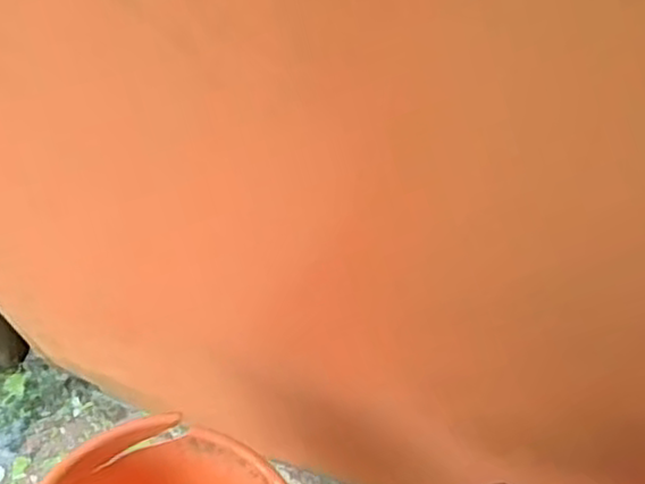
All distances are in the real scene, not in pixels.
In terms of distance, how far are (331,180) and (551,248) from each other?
0.653 ft

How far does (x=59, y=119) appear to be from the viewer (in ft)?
2.126

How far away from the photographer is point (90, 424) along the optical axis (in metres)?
1.122

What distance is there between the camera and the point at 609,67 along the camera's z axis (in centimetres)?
50.4

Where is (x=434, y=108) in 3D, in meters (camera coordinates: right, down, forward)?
(0.092, -0.109, 0.612)

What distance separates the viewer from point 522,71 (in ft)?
1.827

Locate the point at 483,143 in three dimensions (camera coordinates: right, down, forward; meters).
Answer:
(0.130, -0.079, 0.601)

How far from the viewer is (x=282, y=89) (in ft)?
2.109

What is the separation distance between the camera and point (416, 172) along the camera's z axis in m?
0.634

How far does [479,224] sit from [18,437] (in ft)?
2.694

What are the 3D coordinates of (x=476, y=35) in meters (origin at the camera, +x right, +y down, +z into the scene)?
(0.117, -0.157, 0.569)

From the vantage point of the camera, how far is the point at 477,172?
61.0 cm

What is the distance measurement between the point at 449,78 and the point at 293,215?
0.645 ft

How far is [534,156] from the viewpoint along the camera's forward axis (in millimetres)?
577

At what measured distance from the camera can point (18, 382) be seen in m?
1.158

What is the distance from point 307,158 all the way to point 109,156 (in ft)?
0.581
